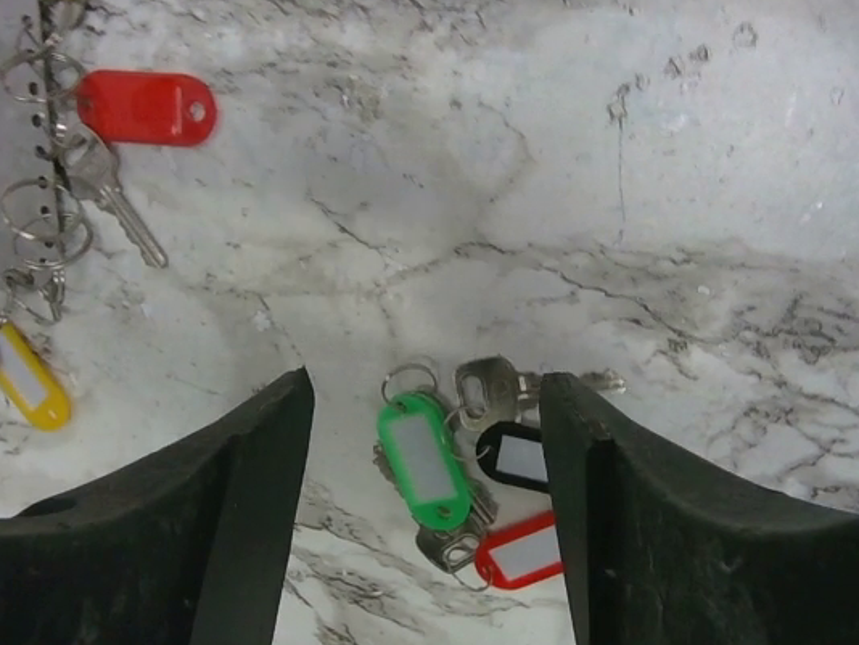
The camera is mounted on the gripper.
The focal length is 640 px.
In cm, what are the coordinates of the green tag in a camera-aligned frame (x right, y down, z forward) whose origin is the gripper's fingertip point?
(-0.7, 2.3, 5.8)
